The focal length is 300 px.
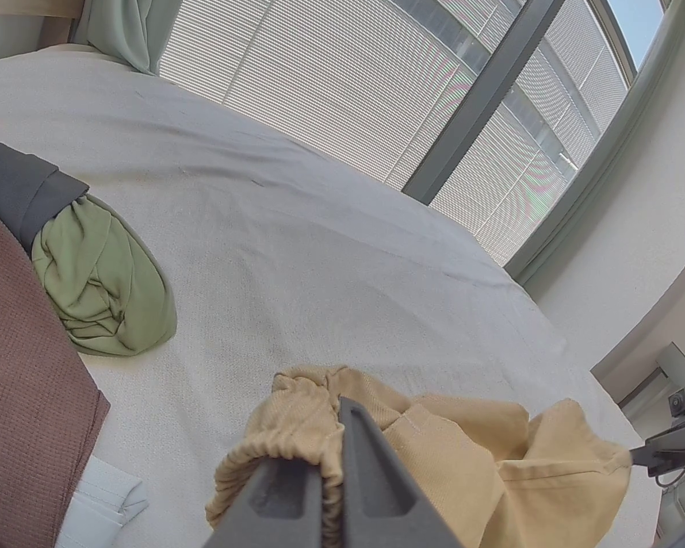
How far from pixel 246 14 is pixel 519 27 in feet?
4.165

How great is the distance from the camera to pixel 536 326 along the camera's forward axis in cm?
86.3

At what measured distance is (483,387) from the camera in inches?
15.81

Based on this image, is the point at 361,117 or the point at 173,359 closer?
the point at 173,359

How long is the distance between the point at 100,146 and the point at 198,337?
12.68 inches

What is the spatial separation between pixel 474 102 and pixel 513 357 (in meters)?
1.235

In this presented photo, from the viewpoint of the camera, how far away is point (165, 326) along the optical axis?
20.2cm

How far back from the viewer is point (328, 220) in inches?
22.16

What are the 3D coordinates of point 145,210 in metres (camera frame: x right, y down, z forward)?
(-0.221, -0.068, 0.289)

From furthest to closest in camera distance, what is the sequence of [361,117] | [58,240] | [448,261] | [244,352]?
[361,117]
[448,261]
[244,352]
[58,240]

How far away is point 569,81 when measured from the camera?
1238 mm

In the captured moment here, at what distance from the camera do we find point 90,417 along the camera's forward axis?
131 millimetres

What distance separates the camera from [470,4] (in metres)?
0.964

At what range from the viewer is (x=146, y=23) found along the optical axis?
2.054 feet

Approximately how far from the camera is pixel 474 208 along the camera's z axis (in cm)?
161.8

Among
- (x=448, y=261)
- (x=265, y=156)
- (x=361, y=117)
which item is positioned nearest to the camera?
(x=265, y=156)

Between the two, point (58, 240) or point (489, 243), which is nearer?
point (58, 240)

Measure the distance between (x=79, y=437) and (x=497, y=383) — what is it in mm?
509

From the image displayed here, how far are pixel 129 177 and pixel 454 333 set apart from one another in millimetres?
540

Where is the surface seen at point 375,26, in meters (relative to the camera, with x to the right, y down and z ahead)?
(0.145, -0.975, 0.947)

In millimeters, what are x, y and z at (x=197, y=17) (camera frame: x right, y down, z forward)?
(-491, -874, 729)

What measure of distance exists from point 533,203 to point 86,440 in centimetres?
219.6

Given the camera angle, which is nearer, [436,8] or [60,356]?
[60,356]
